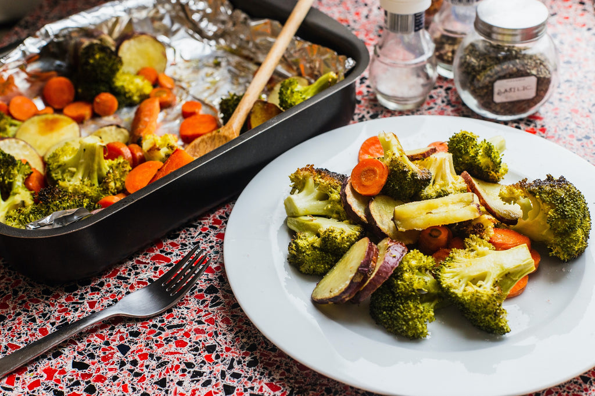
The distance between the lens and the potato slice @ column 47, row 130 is 67.6 cm.
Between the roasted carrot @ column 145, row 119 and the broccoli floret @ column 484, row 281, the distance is 32.1 cm.
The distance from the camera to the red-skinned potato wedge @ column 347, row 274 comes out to 48.9 cm.
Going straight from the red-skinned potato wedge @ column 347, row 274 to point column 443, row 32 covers 31.8 cm.
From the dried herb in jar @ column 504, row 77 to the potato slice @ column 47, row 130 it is 36.9 cm.
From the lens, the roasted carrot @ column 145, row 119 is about 67.7 cm away.
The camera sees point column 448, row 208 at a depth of 51.0 cm.
